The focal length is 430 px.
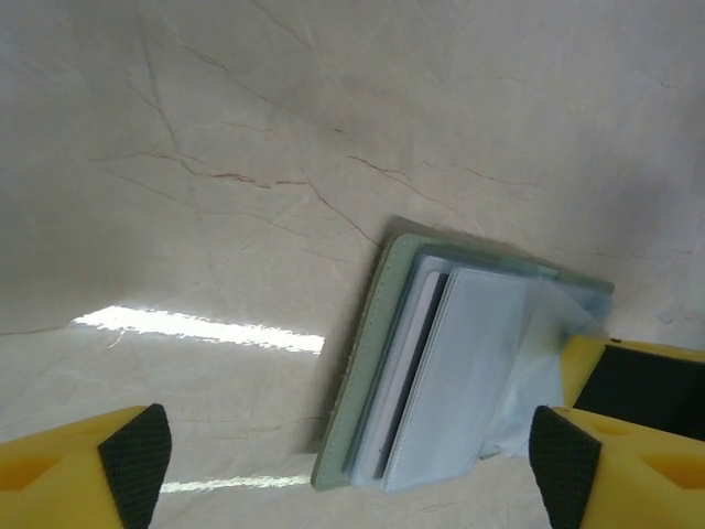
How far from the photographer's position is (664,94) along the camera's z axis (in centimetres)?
19.2

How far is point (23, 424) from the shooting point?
0.117 meters

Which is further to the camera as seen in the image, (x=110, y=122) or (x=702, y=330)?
(x=702, y=330)

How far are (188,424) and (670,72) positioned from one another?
24.3cm

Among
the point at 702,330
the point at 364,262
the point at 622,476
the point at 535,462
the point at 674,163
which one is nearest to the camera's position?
the point at 622,476

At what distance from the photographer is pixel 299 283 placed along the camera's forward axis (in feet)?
0.463

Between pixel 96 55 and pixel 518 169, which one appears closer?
pixel 96 55

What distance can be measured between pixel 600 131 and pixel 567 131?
0.071ft

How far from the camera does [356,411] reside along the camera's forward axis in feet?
0.559

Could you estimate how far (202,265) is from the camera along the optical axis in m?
0.123

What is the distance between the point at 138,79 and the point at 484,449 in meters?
0.224

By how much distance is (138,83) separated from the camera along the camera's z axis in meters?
0.099

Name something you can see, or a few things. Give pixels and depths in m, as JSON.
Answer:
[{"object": "card holder", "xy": [441, 364], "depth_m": 0.163}]

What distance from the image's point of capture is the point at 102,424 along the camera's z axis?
79mm

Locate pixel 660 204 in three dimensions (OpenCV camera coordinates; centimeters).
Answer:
(16.7, -3.3, 22.7)

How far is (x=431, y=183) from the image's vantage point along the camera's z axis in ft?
0.494

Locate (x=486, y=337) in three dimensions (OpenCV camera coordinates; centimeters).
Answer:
(5.7, 2.9, 17.6)
